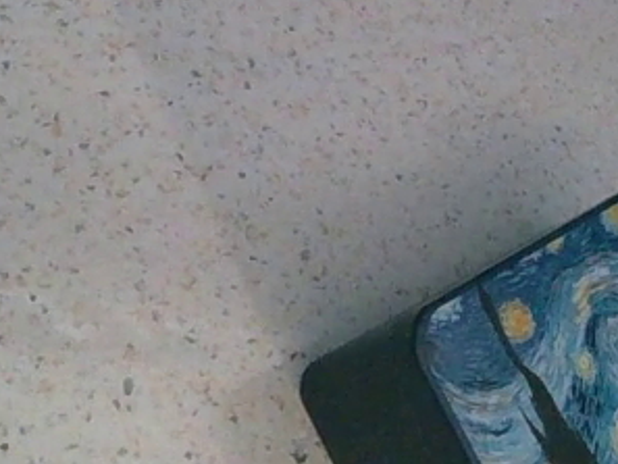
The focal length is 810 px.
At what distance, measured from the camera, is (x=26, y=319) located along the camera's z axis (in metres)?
0.257

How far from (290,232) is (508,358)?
103mm

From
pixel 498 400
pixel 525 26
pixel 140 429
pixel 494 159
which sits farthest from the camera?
pixel 525 26

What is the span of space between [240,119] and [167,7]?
0.056 m

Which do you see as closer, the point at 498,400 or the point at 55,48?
the point at 498,400

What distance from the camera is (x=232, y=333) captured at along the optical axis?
0.289m

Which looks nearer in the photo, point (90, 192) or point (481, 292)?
point (481, 292)

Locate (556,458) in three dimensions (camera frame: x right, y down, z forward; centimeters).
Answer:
(7.1, 6.5, 24.1)

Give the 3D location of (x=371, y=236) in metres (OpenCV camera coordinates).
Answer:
(0.025, 0.001, 0.333)

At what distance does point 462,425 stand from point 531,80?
24.0cm

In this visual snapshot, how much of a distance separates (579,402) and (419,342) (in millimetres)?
58

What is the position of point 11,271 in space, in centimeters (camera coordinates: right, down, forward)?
(-9.6, 1.2, 25.9)

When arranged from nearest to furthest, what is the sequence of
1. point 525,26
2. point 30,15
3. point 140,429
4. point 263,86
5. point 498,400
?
point 498,400
point 140,429
point 30,15
point 263,86
point 525,26

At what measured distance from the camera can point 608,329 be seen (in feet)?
0.885

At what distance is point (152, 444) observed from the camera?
0.865ft

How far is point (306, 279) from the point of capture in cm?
31.1

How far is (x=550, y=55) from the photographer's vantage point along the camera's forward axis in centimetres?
43.2

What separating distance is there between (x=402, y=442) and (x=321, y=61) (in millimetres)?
173

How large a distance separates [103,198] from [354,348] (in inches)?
3.99

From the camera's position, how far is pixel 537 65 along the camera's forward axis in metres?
0.424

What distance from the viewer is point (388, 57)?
373 millimetres

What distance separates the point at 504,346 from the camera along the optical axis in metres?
0.247

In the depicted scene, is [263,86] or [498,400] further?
[263,86]
